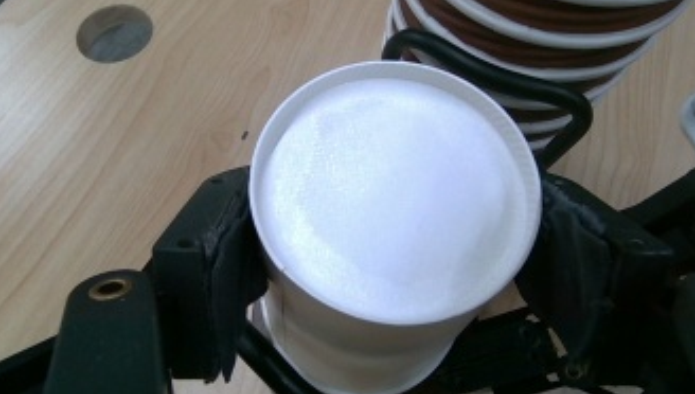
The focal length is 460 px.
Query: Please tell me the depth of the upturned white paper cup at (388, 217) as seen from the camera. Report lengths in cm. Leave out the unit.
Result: 8.2
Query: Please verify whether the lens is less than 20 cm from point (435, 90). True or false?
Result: true
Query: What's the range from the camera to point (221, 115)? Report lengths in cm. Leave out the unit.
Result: 27.5
